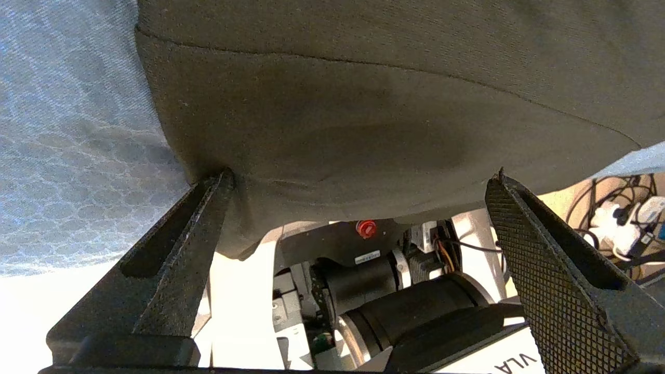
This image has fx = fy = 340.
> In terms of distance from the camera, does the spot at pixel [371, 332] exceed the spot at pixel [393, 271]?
No
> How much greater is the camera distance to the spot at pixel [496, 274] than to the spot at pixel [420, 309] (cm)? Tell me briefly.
21.4 cm.
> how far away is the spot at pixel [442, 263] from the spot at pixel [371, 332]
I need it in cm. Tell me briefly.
Around 30.8 cm, point to point.
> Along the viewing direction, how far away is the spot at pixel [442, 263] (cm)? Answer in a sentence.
I'd estimate 62.2 cm.
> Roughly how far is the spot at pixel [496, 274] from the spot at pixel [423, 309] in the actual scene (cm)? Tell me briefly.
Looks like 28.5 cm.
